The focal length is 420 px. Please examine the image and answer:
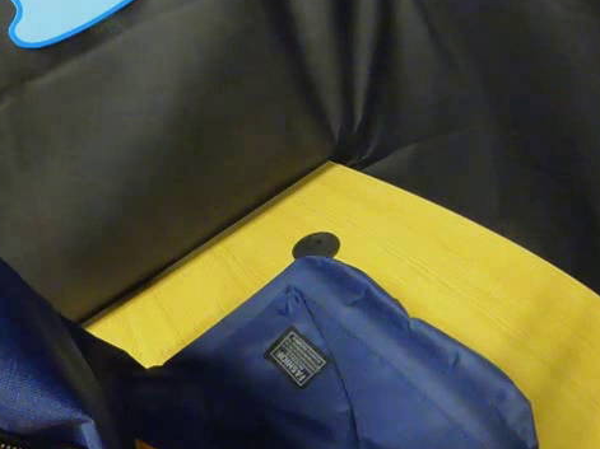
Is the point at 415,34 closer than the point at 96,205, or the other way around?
the point at 96,205

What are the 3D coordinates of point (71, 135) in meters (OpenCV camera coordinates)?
(-0.197, -0.099, 0.317)

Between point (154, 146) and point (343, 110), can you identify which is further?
point (343, 110)

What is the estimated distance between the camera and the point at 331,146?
0.529 metres

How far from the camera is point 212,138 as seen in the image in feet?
1.356

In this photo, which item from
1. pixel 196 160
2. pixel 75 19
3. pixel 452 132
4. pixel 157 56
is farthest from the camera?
pixel 452 132

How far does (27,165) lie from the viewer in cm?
30.0

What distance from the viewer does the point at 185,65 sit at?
356mm

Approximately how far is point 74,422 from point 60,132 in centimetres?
31.7

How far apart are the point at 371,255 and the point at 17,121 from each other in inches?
14.12

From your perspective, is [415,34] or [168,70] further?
[415,34]

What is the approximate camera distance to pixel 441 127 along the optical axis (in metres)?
0.534

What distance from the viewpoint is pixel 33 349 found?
8.4 centimetres

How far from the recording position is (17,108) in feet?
0.900

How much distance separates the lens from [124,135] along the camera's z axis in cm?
35.1

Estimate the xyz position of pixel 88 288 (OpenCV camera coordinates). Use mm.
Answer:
(-234, 80, 400)

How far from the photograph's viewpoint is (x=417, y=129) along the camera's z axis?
529 mm

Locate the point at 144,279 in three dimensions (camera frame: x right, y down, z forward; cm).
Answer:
(-18.3, 7.4, 44.9)

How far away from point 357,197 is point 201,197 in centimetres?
18.3

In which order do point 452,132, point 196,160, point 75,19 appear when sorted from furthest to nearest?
point 452,132, point 196,160, point 75,19

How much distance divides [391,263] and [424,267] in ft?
0.111

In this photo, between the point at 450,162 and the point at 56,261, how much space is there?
51.8 cm

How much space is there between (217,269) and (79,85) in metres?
0.266
